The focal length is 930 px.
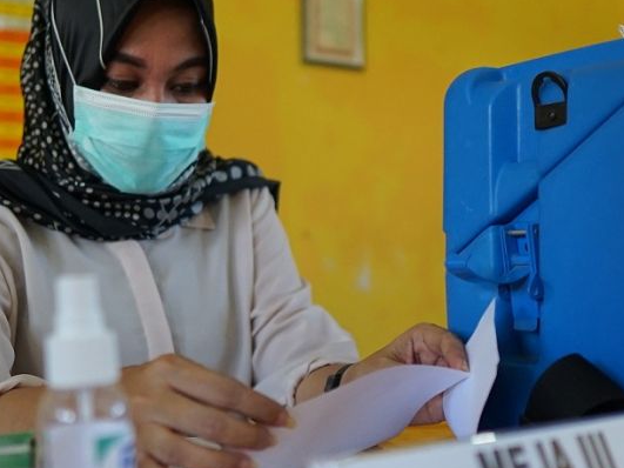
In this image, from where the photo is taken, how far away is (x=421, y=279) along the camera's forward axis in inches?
116

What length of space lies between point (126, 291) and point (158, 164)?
17 cm

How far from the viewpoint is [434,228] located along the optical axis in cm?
300

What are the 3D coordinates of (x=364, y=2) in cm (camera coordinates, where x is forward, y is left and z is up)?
(286, -16, 71)

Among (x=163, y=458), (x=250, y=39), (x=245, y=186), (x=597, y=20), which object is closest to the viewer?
(x=163, y=458)

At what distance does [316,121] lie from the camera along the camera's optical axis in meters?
2.75

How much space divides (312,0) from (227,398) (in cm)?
226

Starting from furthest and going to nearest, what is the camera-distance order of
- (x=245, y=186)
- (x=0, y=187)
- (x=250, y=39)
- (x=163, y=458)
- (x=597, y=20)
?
(x=597, y=20)
(x=250, y=39)
(x=245, y=186)
(x=0, y=187)
(x=163, y=458)

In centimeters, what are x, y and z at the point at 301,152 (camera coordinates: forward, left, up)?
(271, 3, 24)

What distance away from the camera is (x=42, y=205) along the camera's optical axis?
1.13 m

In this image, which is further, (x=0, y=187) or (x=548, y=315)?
(x=0, y=187)

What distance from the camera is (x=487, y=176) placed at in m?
0.88

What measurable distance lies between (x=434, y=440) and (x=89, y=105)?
0.56 m

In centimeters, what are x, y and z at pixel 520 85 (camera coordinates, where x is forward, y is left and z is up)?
(86, -19, 14)

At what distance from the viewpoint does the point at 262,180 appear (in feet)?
4.51

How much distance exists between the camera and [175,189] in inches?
48.9

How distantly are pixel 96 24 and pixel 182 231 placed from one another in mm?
313

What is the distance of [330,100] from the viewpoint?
2.78 meters

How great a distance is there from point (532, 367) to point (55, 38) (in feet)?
2.36

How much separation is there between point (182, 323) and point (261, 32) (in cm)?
157

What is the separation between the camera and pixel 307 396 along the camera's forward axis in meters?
1.11

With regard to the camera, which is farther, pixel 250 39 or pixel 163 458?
pixel 250 39

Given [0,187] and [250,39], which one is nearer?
[0,187]
